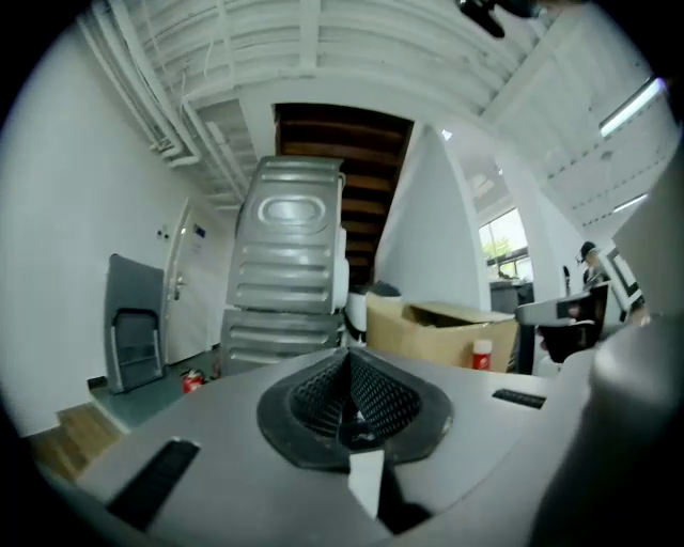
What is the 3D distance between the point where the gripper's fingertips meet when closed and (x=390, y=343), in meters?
0.527

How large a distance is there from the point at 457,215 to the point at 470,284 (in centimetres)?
46.8

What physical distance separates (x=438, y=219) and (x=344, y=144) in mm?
1114

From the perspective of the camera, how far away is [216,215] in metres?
2.007

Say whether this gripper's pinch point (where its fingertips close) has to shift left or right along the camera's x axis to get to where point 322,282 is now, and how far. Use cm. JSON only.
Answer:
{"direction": "left", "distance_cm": 10.1}

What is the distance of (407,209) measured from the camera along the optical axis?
161.8 centimetres

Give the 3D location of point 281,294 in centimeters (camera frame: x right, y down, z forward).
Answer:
(-25.9, 9.3, 63.9)

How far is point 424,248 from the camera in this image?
4.295ft

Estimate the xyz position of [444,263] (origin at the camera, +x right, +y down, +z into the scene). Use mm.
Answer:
(723, -62, 1060)

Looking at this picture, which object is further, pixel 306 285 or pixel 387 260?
pixel 387 260

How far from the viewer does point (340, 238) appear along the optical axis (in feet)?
2.795

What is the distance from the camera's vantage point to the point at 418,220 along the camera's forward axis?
4.609 feet

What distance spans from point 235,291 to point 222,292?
2.253 metres

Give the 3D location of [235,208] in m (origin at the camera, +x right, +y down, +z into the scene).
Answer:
(-1.671, -0.973, 2.121)

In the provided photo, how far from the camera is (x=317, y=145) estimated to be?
1.280 metres

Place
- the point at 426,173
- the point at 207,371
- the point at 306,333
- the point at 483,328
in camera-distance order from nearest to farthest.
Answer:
the point at 483,328 < the point at 306,333 < the point at 426,173 < the point at 207,371

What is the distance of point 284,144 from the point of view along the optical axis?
122.4 centimetres

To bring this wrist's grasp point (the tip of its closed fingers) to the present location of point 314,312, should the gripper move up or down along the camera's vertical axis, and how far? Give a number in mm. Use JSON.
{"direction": "down", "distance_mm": 116}

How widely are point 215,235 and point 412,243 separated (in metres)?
2.685

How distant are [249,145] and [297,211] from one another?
1.536m

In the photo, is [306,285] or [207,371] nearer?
[306,285]

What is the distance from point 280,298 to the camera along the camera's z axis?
635 mm

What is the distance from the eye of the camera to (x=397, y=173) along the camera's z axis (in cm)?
147.4

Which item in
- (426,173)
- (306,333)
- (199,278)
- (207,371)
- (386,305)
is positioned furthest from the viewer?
(199,278)

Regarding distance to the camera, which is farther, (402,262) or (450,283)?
(402,262)

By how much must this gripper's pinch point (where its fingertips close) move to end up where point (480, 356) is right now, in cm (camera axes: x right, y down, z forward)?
(41.0, 20.7, 26.4)

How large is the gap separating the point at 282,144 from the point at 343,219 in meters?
1.039
